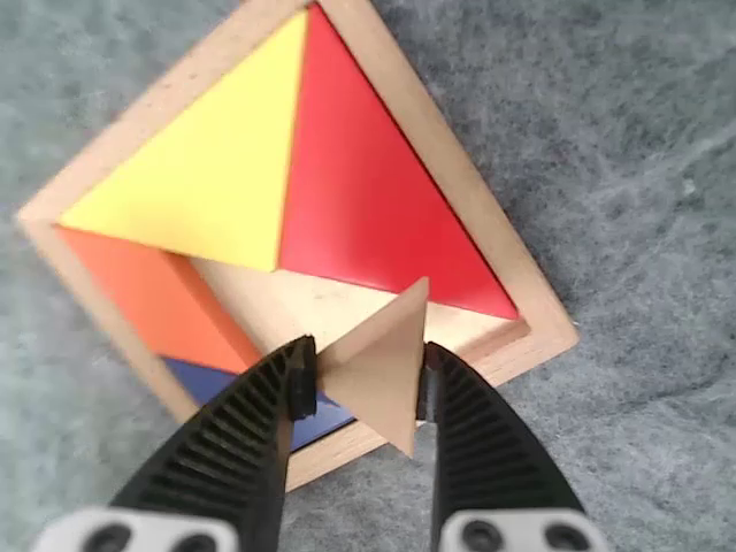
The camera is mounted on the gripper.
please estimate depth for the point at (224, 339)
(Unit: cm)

15.8 cm.

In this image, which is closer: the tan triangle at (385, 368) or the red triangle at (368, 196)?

The tan triangle.

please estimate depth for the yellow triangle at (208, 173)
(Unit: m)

0.144 m.

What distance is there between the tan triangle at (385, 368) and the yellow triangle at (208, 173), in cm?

7.7 cm.

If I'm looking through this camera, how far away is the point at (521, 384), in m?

0.158 m.

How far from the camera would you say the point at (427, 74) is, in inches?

5.3 in.

